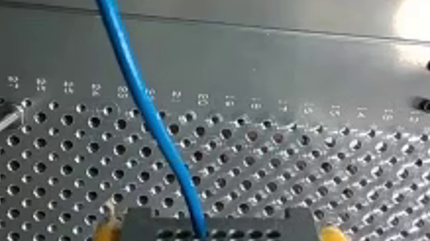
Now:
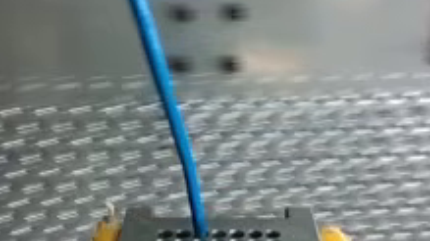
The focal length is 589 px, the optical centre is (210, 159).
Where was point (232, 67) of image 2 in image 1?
out of view
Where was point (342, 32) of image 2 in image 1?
out of view
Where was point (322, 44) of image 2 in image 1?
out of view
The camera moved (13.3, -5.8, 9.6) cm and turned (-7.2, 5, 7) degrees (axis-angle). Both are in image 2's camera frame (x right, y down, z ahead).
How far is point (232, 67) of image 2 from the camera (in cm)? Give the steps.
Match in image 1: out of view, so can't triangulate
Depth by eye ~ 35.5 cm
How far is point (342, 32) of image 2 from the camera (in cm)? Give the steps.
Match in image 1: out of view, so can't triangulate
Depth by eye ~ 35.5 cm
